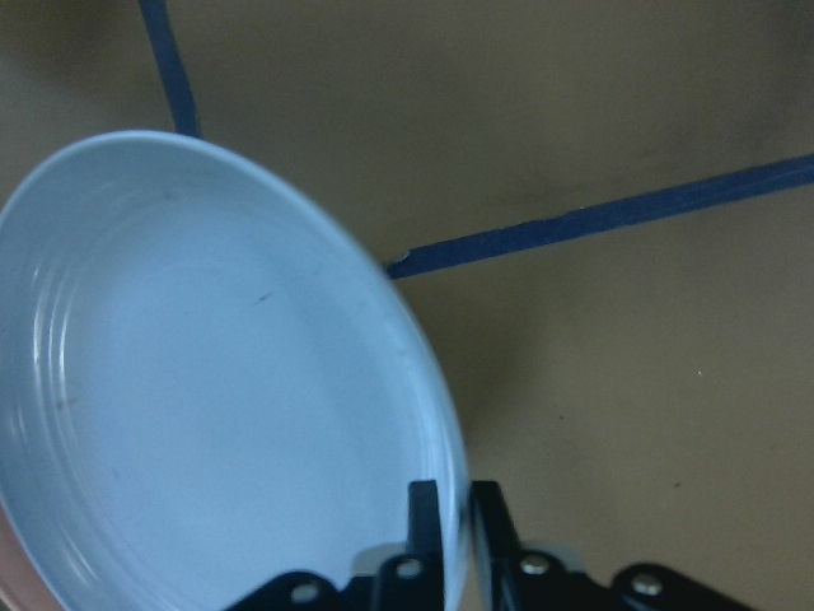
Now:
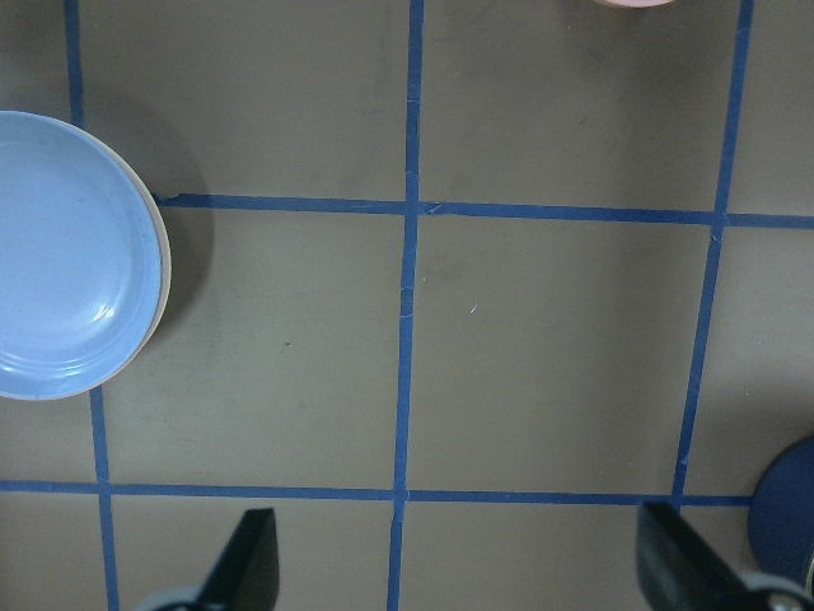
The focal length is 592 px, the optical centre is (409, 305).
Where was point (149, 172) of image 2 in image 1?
[347, 224]
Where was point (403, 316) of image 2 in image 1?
out of view
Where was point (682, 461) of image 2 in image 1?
out of view
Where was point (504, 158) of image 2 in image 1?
out of view
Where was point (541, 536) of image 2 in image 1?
out of view
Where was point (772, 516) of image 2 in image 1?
out of view
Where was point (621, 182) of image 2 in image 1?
out of view
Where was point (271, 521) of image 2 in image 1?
on the gripper
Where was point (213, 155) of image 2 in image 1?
[461, 156]
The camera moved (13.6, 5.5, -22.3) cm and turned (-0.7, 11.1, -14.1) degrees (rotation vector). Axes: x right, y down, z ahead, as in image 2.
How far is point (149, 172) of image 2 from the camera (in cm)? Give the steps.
Match in image 1: (347, 224)
Lens distortion: small
With the camera's turn undone = (347, 224) rotated by (0.7, -11.1, 14.1) degrees = (252, 186)
Parallax in x = 252 − 149 = 103 px
Pixels from centre = 252 − 409 = -157 px
Depth = (focal length × move right − pixels from centre × move ahead) ÷ parallax = (592 × 13.6 − (-157) × (-22.3)) ÷ 103 = (8051.2 − 3501.1) ÷ 103 = 4550.1 ÷ 103 = 44.2 cm
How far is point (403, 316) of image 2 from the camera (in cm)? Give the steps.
Match in image 1: out of view, so can't triangulate
Depth ≈ 46.5 cm
